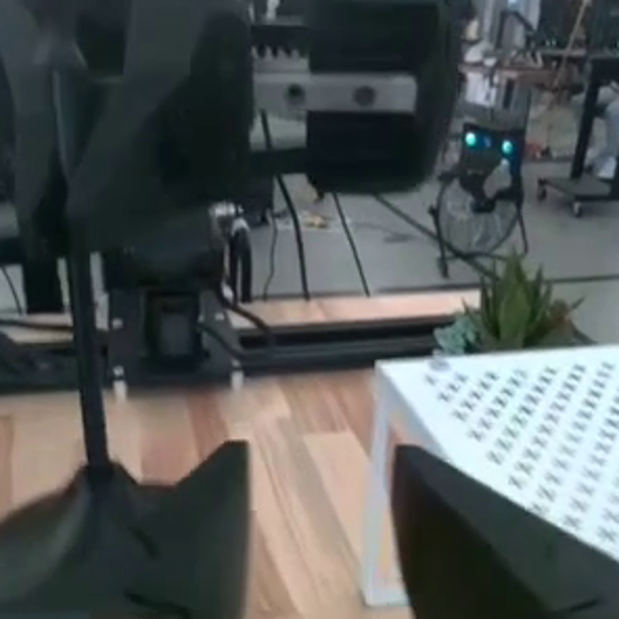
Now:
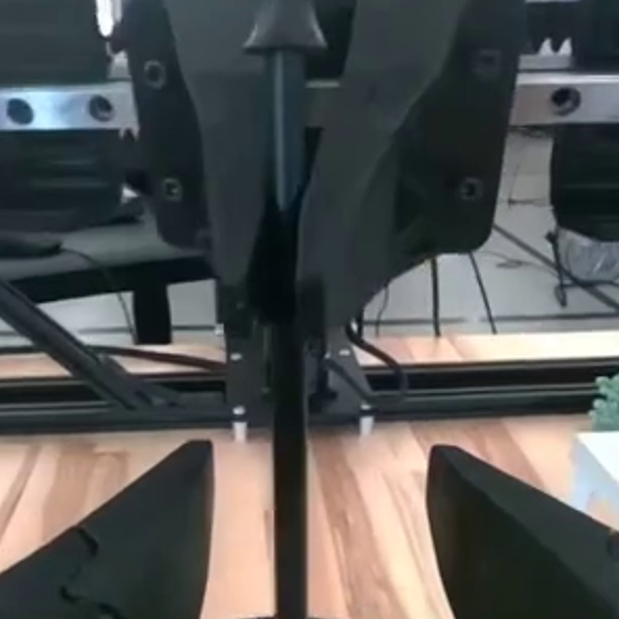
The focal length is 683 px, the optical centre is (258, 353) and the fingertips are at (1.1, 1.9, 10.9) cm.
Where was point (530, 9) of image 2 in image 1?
[259, 31]
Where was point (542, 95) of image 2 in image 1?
[280, 90]
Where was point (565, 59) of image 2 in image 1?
[306, 64]
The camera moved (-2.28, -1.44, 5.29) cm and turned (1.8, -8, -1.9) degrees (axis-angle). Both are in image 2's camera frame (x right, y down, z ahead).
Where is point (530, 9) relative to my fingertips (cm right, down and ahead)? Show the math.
Match in image 1: (259, 31)
Lens distortion: small
With the camera's turn undone = (259, 31) rotated by (-1.8, 8, 1.9) degrees = (365, 55)
Shift in x = 365 - 530 = -165 px
Pixels from centre = 365 - 258 = 107 px
Depth = (focal length × move right - pixels from centre × move ahead) / shift = (683 × (-2.28) - 107 × 5.29) / (-165) = (-1557.24 - 566.03) / (-165) = -2123.27 / (-165) = 12.9 cm
Right of the camera = (x - centre x) × depth / focal length = (530 - 258) × 12.9 / 683 = 5.1 cm
Down from the camera = (y - centre y) × depth / focal length = (9 - 353) × 12.9 / 683 = -6.5 cm
From the fingertips = (right, down, depth) - fingertips = (5.1, -6.5, 12.9) - (1.1, 1.9, 10.9) = (4.0, -8.4, 2.0) cm
Between the fingers? no
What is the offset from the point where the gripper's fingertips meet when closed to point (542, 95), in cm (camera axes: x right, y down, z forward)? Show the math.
Match in image 1: (280, 90)
Lens distortion: small
With the camera's turn undone = (280, 90) rotated by (-1.8, 8, 1.9) degrees = (384, 113)
Shift in x = 384 - 542 = -158 px
Pixels from centre = 384 - 258 = 126 px
Depth = (focal length × move right - pixels from centre × move ahead) / shift = (683 × (-2.28) - 126 × 5.29) / (-158) = (-1557.24 - 666.54) / (-158) = -2223.78 / (-158) = 14.1 cm
Right of the camera = (x - centre x) × depth / focal length = (542 - 258) × 14.1 / 683 = 5.9 cm
Down from the camera = (y - centre y) × depth / focal length = (95 - 353) × 14.1 / 683 = -5.3 cm
From the fingertips = (right, down, depth) - fingertips = (5.9, -5.3, 14.1) - (1.1, 1.9, 10.9) = (4.8, -7.2, 3.2) cm
Between the fingers? no
